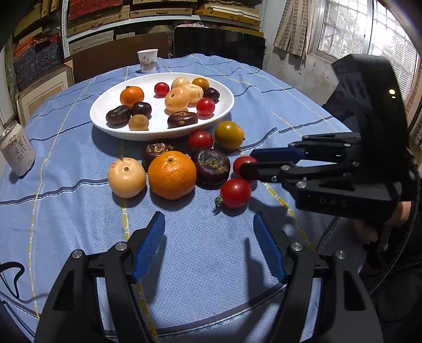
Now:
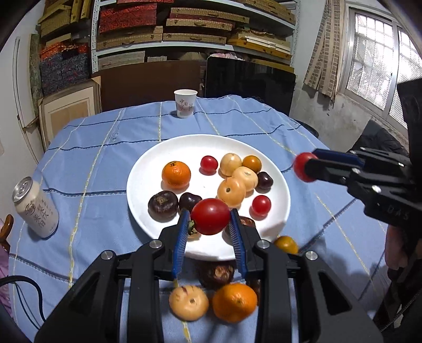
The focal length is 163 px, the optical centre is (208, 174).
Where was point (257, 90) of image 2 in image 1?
[226, 54]
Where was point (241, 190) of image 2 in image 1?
[184, 95]
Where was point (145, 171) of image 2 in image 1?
[108, 101]
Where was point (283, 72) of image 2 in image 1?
[252, 37]
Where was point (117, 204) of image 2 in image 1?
[83, 132]
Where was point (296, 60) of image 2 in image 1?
[266, 26]
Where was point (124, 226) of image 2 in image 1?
[87, 144]
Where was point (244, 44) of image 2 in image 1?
[210, 13]
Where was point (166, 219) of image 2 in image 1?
[119, 123]
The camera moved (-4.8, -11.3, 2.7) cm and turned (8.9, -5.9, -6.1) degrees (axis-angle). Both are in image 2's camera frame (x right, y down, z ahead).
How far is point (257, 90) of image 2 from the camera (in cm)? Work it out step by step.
In image 1: (226, 54)
Lens distortion: too large to triangulate
Depth ≈ 131.5 cm
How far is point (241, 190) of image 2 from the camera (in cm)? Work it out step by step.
In image 1: (184, 95)
Lens distortion: too large to triangulate
Depth ≈ 22.4 cm
